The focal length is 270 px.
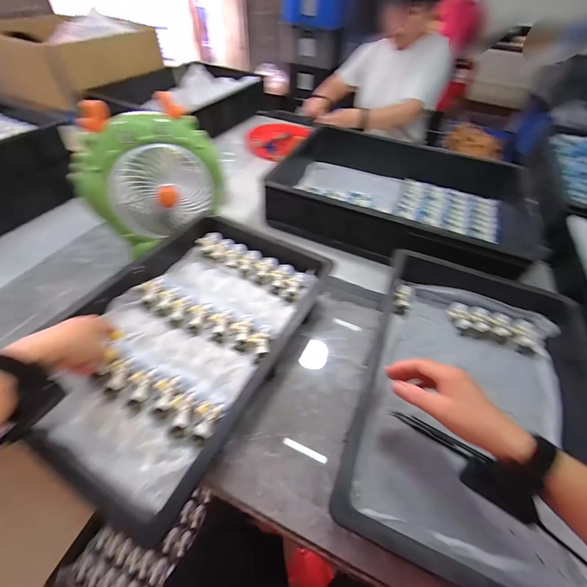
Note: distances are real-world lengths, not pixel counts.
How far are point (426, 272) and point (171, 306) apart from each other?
1.588 feet

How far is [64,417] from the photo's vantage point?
0.362 meters

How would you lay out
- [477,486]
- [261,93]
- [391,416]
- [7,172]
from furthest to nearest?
[261,93] > [7,172] > [391,416] > [477,486]

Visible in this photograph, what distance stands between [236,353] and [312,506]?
228mm

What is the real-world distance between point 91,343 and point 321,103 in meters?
1.073

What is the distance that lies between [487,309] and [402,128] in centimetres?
82.9

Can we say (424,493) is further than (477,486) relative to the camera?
Yes

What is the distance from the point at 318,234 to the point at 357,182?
0.895ft

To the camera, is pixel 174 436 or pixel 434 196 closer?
pixel 174 436

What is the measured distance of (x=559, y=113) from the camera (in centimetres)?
138.4

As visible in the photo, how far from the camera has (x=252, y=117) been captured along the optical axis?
114.1 centimetres

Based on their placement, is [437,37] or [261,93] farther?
[261,93]

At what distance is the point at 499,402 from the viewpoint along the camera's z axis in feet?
1.419

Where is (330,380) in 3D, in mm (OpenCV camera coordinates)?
(60, 141, 445)

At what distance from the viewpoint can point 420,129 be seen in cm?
102.2

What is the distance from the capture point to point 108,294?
446 mm

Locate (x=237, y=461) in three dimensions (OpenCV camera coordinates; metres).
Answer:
(-0.075, 0.227, 0.371)

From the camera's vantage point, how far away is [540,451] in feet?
0.857

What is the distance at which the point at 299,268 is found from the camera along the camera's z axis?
536mm

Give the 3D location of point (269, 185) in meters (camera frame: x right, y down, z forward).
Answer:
(-0.056, -0.251, 0.636)

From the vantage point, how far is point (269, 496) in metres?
0.350

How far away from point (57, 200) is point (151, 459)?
2.303 feet

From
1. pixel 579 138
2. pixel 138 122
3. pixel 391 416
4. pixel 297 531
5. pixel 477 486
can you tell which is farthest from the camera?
pixel 579 138
